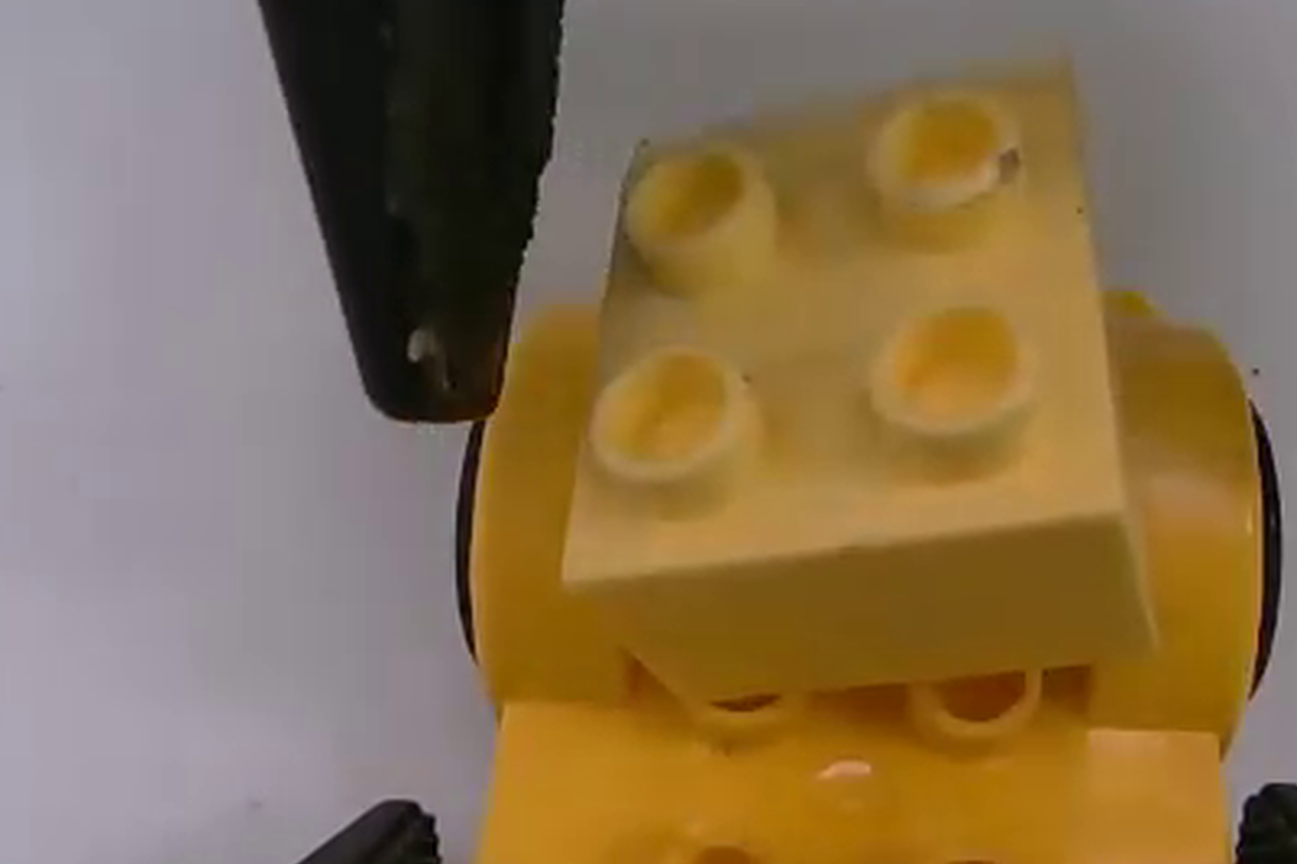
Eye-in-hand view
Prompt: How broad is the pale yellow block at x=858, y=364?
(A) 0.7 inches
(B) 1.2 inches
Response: B

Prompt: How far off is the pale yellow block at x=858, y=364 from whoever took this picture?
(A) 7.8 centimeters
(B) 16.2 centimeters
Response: A

